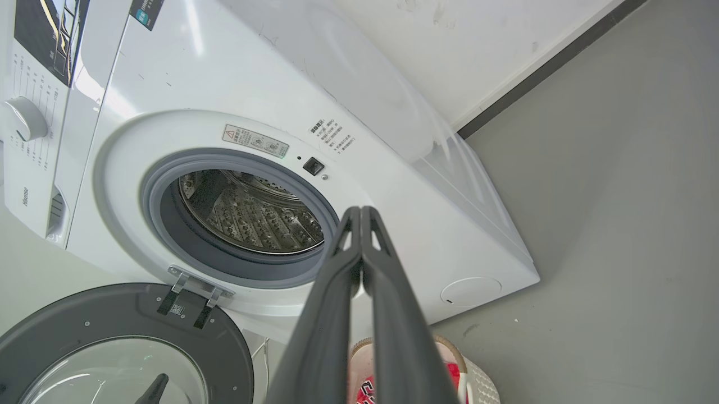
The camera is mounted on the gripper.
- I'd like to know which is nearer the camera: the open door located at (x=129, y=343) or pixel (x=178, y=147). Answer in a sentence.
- When the open door located at (x=129, y=343) and pixel (x=178, y=147) are compared by distance to the camera, the closer is pixel (x=178, y=147).
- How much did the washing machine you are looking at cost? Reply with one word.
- Unknown
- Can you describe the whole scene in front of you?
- A white front-loading washing machine stands on a grey floor against a pale wall, with its round door swung open and its metal drum showing. My gripper's two dark fingers reach in from the bottom of the view. Behind them is part of a light-coloured container with something red and white in it.
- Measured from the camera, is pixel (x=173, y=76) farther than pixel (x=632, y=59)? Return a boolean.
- False
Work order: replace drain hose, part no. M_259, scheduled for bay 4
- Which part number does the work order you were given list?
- Part no. M_259
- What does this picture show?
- It shows a white front-loading washing machine with its round door open, seen past the dark fingers of my gripper.
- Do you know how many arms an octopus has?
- An octopus has eight arms.
